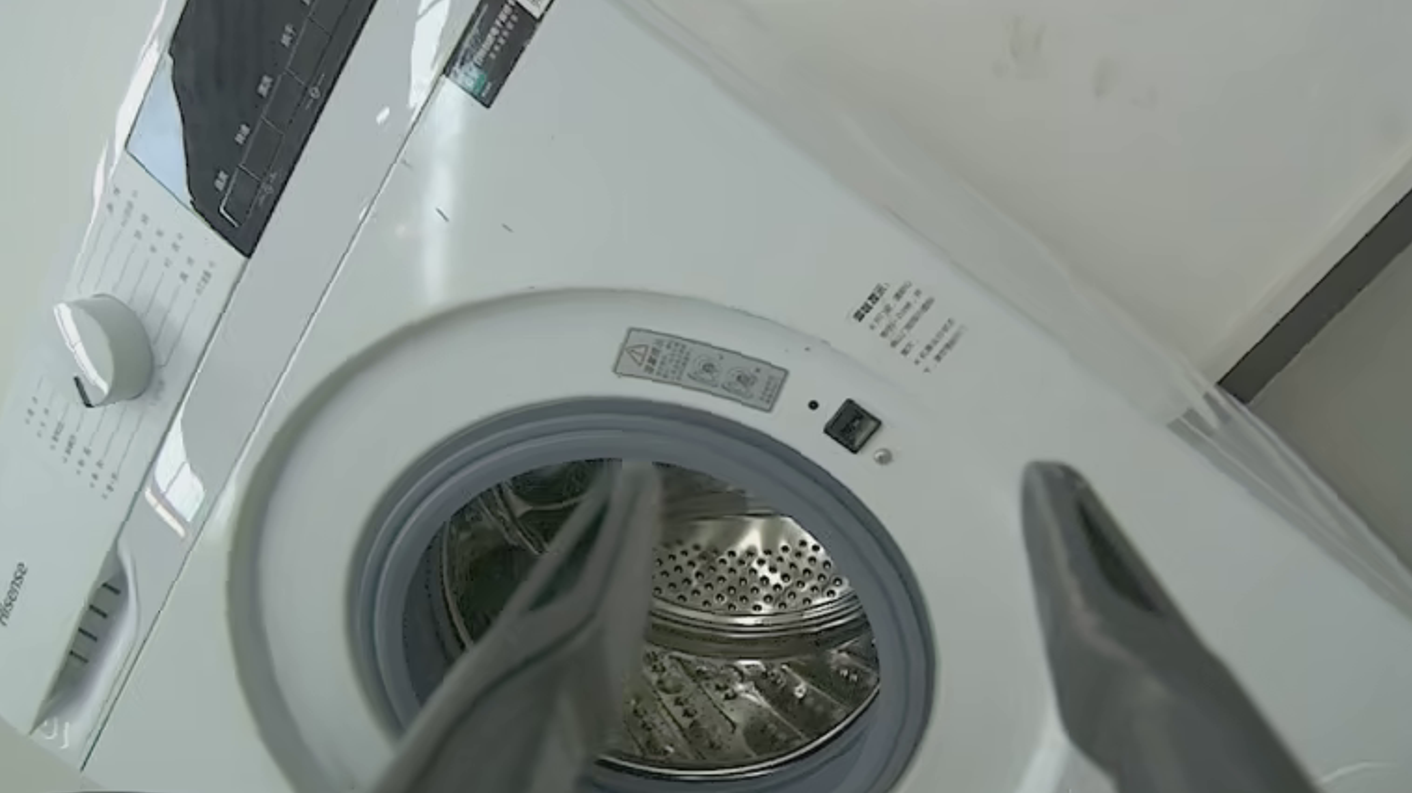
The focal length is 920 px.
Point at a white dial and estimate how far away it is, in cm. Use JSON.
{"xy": [107, 341], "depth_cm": 46.8}
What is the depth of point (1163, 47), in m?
0.906
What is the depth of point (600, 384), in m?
0.473
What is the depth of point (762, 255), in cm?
41.8
